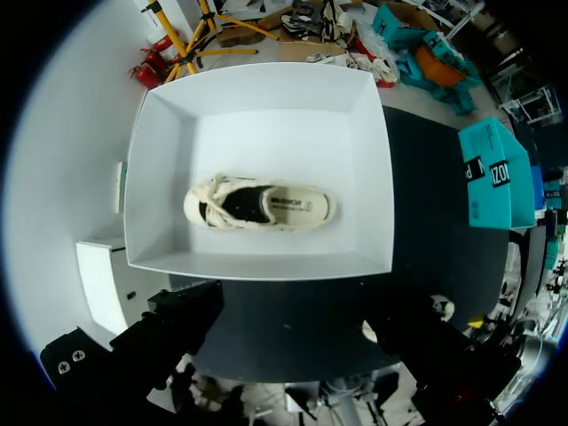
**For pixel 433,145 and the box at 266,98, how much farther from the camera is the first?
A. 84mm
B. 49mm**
B. 49mm

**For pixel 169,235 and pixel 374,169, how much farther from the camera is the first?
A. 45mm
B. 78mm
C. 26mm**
B. 78mm

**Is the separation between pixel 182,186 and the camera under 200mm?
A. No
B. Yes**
A. No

